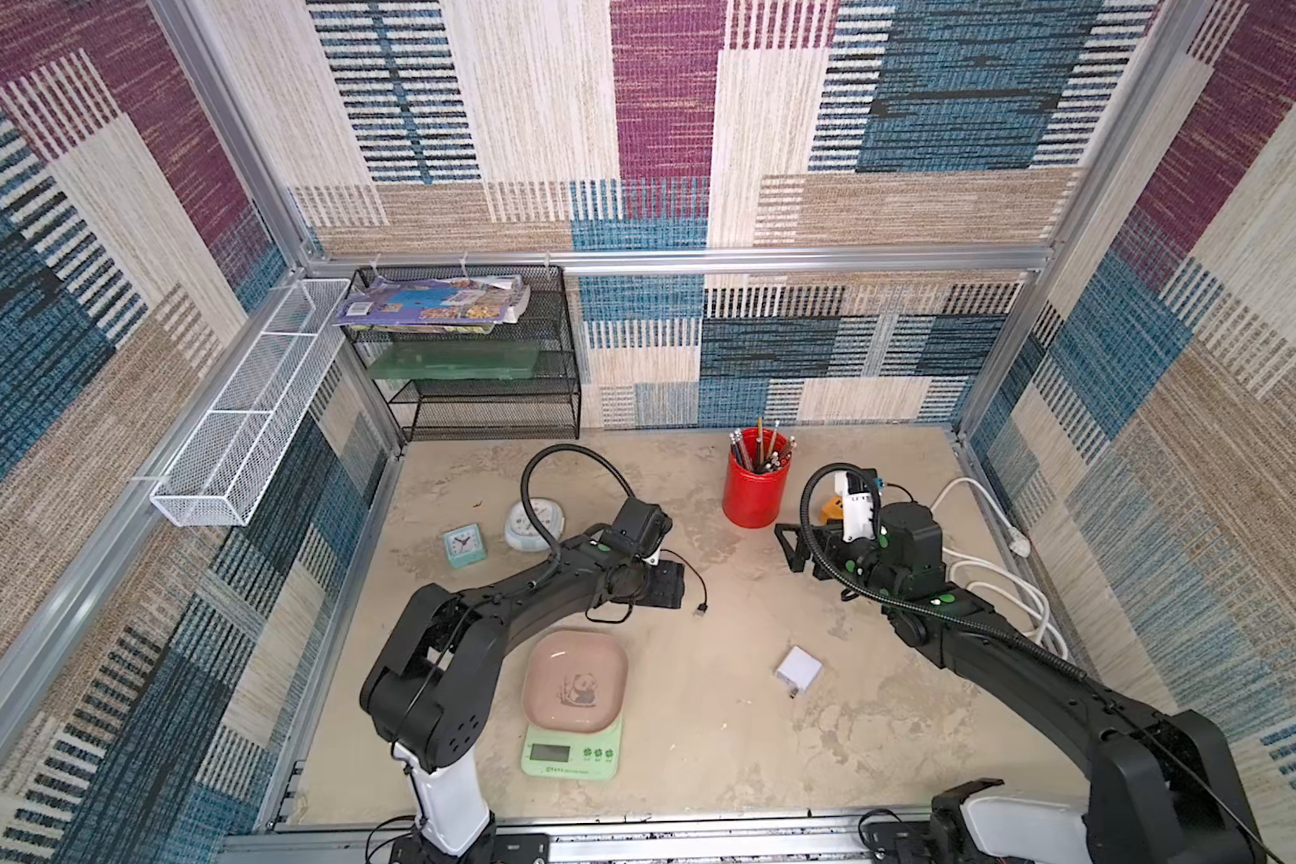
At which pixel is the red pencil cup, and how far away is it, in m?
(752, 505), 1.037 m
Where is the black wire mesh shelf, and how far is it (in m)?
(520, 375), 0.962 m
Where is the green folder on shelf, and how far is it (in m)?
(399, 359), 1.013 m
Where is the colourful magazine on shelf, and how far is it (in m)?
(437, 301), 0.843 m
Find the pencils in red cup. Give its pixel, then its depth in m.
(760, 456), 1.036 m
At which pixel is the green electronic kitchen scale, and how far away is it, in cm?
(599, 751), 81.8 cm
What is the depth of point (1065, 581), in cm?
98.7
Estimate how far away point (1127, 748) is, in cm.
43.1
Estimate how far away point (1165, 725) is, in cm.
44.6
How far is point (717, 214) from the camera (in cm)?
91.9
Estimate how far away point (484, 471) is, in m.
1.18
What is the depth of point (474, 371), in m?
0.95
